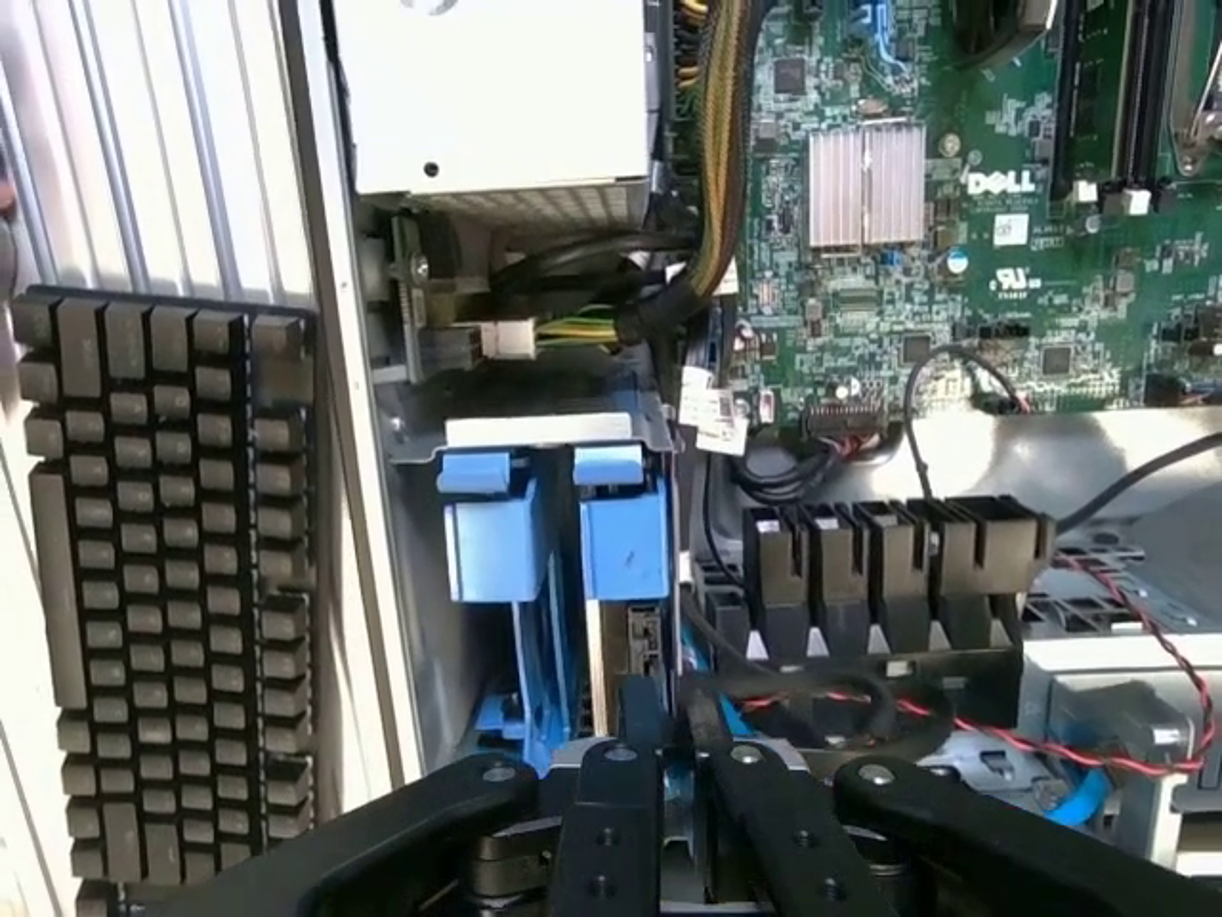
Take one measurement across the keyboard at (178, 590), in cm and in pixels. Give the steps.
Real size ≈ 12.1 cm
Edges: (45, 604), (311, 578)
Apparent size = sqrt((311 - 45)^2 + (604 - 578)^2) = 267 px
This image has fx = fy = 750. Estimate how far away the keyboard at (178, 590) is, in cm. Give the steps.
Distance = focal length * real size / apparent size = 750 * 12.1 / 267 = 34.0 cm
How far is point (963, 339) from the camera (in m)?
0.31
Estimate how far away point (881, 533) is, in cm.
25.2
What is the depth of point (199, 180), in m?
0.32
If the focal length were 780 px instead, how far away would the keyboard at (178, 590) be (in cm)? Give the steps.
Distance = focal length * real size / apparent size = 780 * 12.1 / 267 = 35.3 cm
